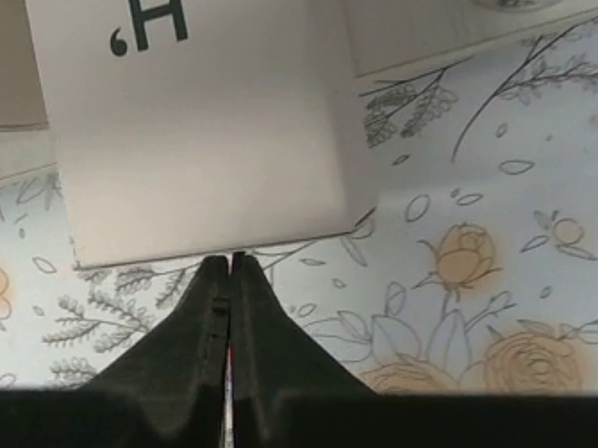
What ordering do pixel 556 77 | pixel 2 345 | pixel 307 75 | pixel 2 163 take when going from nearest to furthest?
pixel 307 75 < pixel 2 163 < pixel 556 77 < pixel 2 345

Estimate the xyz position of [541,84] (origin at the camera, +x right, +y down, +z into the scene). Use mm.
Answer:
(68, -40, 203)

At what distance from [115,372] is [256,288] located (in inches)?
1.59

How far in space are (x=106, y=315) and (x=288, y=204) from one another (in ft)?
0.48

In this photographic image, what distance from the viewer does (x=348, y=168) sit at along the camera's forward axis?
4.81 inches

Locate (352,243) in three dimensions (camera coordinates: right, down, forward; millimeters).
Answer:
(16, 6, 223)

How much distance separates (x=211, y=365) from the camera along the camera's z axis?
89 millimetres

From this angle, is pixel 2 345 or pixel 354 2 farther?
pixel 2 345

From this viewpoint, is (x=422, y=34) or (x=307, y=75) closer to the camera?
(x=307, y=75)

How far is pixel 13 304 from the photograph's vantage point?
10.13 inches

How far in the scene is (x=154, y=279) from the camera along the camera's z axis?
0.792 ft

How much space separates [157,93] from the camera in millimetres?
124

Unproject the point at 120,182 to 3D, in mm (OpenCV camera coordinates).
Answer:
(-33, -8, 128)

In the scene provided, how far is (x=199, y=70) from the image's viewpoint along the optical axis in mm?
122

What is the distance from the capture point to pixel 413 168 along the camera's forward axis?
21.5 cm

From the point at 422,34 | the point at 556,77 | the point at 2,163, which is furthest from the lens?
the point at 556,77

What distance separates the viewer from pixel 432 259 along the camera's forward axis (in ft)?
0.71

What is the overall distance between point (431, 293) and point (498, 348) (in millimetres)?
25

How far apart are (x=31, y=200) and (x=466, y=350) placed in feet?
0.52

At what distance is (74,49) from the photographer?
5.00 inches

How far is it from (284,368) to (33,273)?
0.19 meters

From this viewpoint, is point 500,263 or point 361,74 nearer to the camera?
point 361,74
